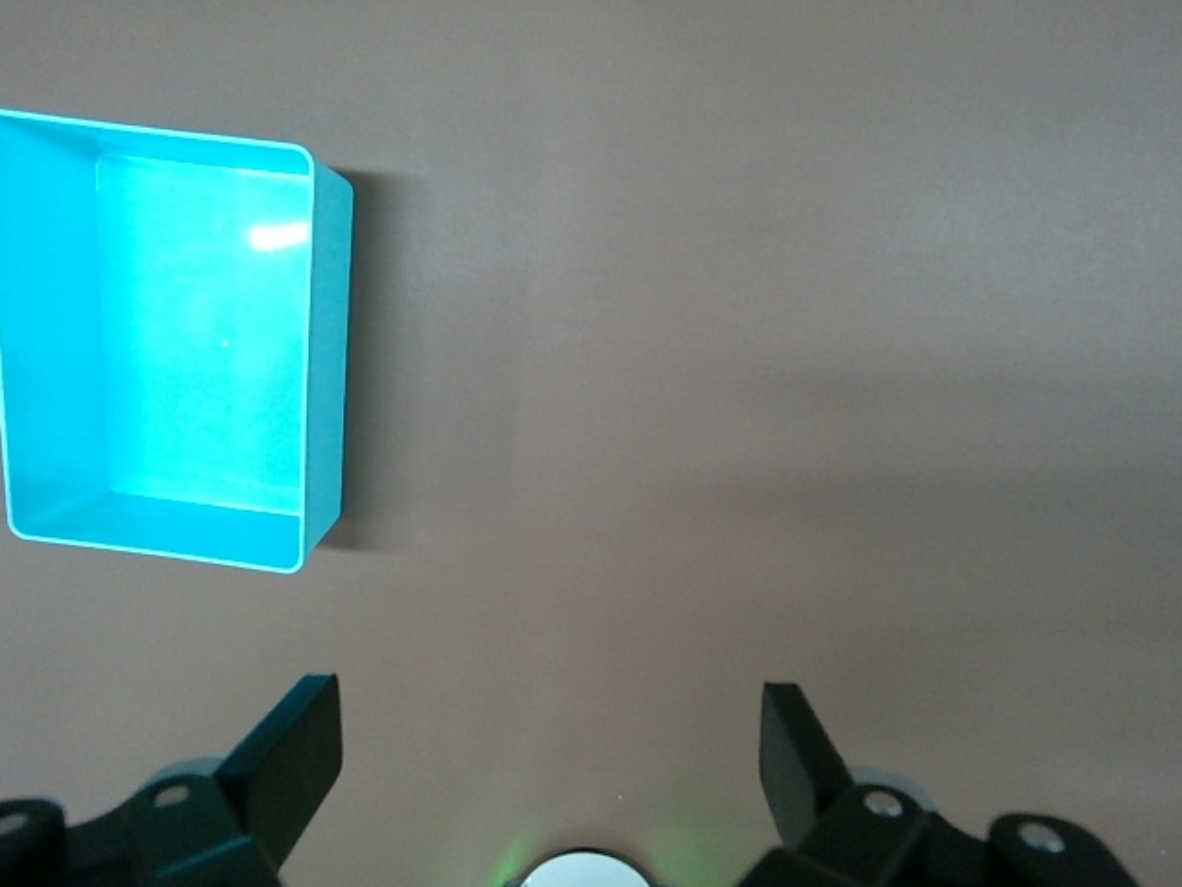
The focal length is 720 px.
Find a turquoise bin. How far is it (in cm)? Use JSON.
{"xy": [174, 263], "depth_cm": 61.4}
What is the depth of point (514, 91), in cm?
57.4
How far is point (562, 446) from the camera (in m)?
0.637
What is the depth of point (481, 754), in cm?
70.9
